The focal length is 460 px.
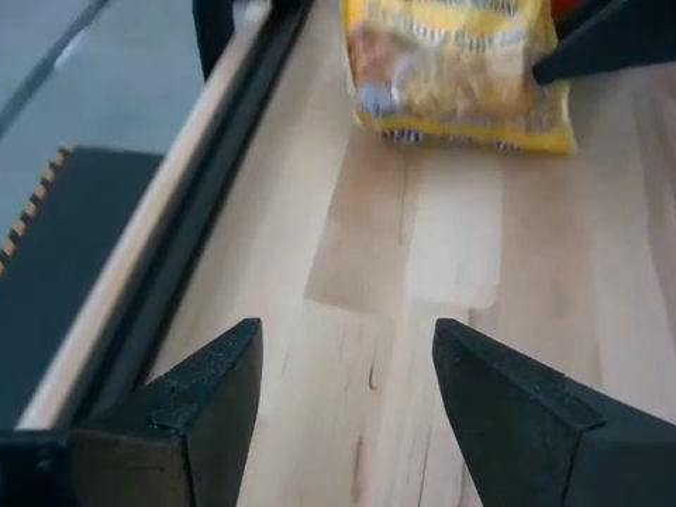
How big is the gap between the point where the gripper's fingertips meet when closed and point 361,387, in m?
0.088

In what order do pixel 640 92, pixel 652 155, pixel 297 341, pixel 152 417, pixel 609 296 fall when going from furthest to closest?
pixel 640 92
pixel 652 155
pixel 609 296
pixel 297 341
pixel 152 417

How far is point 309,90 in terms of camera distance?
284mm

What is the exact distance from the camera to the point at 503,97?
23.5 cm

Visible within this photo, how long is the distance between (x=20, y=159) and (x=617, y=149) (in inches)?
64.18

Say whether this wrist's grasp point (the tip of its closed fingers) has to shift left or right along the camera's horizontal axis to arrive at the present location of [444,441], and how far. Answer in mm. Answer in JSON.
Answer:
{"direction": "right", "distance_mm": 39}

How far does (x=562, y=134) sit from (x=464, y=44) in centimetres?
7.2

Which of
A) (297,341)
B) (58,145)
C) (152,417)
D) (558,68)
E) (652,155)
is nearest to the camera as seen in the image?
(152,417)

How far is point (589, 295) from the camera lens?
219 millimetres

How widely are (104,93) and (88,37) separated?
1.209 feet

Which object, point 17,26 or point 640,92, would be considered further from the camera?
point 17,26

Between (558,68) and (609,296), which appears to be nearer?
(609,296)

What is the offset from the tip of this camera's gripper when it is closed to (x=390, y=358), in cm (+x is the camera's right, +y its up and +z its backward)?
(2.0, -2.5, -8.8)

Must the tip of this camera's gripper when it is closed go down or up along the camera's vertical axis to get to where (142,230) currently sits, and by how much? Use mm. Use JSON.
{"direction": "up", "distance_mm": 31}

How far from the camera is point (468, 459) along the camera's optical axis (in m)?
0.090

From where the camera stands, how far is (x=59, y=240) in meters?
1.210

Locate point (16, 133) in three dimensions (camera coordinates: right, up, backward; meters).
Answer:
(-1.069, 0.401, -1.437)

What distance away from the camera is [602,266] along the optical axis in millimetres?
228

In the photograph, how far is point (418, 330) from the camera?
0.205m

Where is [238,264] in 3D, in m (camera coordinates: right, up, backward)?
(-0.048, -0.005, -0.217)

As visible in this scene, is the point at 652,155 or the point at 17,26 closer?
the point at 652,155

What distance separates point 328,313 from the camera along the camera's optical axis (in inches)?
8.12

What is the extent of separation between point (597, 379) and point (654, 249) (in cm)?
8.1

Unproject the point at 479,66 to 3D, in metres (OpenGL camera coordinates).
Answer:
(0.070, 0.094, -0.233)

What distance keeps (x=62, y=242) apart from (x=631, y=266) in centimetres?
133.0

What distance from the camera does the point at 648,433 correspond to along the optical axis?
5.9cm

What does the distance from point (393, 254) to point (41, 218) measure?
134.6 cm
